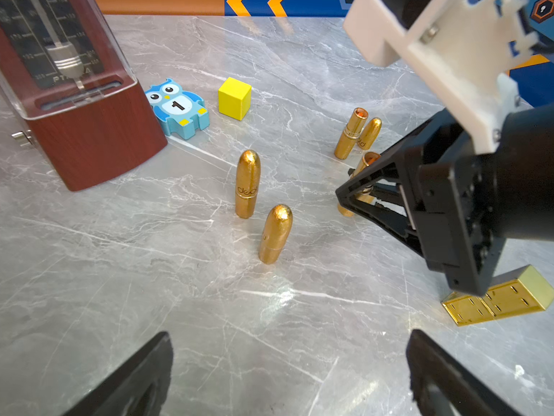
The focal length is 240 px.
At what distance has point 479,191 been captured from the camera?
0.103 meters

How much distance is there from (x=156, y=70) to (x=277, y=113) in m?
0.164

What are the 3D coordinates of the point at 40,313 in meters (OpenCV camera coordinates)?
(-0.159, 0.067, 0.174)

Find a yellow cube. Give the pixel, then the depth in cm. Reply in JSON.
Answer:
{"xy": [234, 98], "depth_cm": 27.7}

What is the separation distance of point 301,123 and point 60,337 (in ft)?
0.966

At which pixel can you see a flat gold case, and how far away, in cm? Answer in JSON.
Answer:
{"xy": [499, 297], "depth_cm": 17.3}

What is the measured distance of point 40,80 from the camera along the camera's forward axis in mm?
170

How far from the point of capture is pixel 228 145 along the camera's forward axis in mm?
276

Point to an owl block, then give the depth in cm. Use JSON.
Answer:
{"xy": [176, 107], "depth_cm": 26.7}

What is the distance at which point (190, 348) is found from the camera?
0.578ft

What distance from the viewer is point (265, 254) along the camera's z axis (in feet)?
0.657

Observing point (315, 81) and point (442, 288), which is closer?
point (442, 288)

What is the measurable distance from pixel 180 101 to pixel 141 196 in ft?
0.362

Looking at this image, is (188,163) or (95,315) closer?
(95,315)

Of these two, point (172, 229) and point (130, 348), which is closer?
point (130, 348)

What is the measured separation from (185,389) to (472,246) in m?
0.186

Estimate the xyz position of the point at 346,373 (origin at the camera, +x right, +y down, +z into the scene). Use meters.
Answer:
(0.054, 0.118, 0.182)

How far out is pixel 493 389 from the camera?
0.191m

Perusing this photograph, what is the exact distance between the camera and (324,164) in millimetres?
287

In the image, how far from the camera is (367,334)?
7.78 inches
